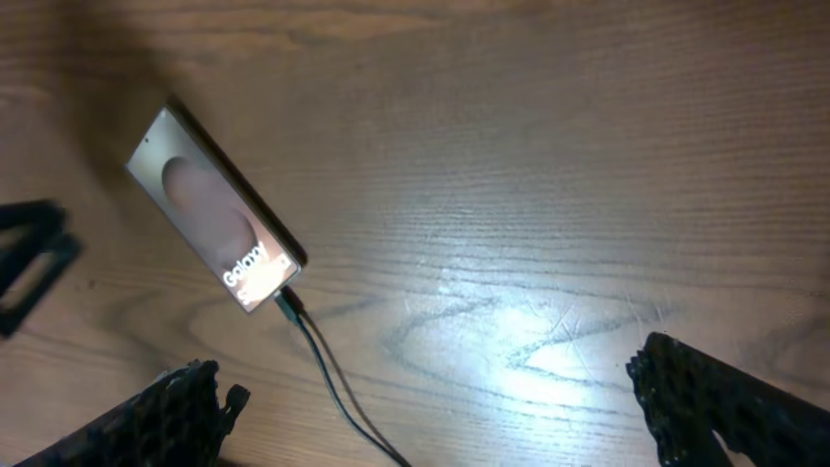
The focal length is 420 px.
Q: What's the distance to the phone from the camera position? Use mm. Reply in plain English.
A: About 325 mm from the camera.
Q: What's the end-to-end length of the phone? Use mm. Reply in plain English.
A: Approximately 158 mm.
